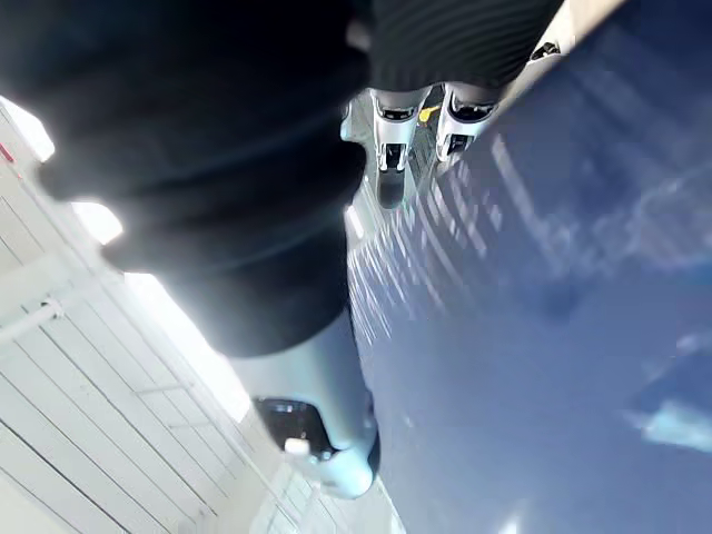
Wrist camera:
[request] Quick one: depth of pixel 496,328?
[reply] 0.16 m.
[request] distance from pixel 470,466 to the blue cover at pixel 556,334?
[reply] 0.07 m.
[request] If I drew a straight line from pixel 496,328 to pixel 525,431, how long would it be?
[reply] 0.05 m.
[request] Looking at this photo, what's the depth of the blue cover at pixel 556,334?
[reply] 0.14 m.
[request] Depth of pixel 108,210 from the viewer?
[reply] 0.05 m.
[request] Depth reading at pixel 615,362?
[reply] 0.10 m.
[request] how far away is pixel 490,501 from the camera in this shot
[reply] 0.14 m.
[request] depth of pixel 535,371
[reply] 0.14 m.
